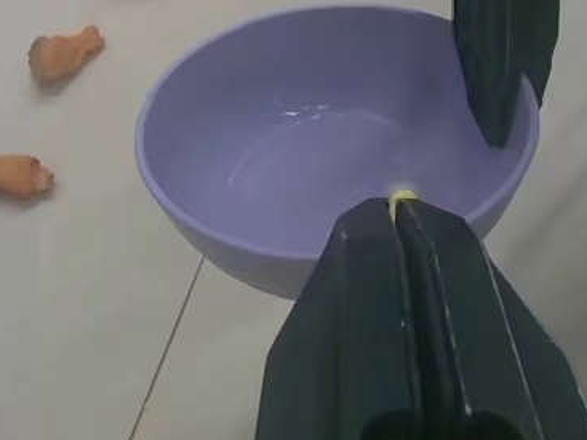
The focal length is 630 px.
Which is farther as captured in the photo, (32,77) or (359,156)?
(32,77)

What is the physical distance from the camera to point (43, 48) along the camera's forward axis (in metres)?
0.44

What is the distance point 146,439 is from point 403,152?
190 mm

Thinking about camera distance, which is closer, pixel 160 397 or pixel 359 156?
pixel 359 156

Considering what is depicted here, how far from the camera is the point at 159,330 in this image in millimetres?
340

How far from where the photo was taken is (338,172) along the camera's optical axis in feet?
0.71

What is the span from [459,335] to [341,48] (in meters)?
0.18

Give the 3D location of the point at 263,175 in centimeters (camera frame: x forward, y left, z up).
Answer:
(21.9, 1.0, 1.6)

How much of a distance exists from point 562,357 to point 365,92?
0.18 metres

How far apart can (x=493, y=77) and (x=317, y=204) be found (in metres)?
0.07

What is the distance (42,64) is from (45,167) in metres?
0.08

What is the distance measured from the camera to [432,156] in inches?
8.27

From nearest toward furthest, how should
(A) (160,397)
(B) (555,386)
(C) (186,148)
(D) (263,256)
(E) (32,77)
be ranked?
(B) (555,386) < (D) (263,256) < (C) (186,148) < (A) (160,397) < (E) (32,77)

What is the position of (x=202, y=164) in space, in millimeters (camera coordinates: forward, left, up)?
(211, 30, 19)

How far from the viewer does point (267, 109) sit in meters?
0.23

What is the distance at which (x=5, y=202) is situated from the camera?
0.41m

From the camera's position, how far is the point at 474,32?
0.19 meters

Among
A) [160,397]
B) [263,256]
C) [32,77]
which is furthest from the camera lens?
[32,77]

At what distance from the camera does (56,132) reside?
44.6cm

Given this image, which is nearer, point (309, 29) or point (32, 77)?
point (309, 29)

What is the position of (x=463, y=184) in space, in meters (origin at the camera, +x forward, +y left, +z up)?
(0.196, -0.054, 0.011)

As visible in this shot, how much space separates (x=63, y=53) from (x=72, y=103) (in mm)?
35

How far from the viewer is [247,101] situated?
0.23 meters
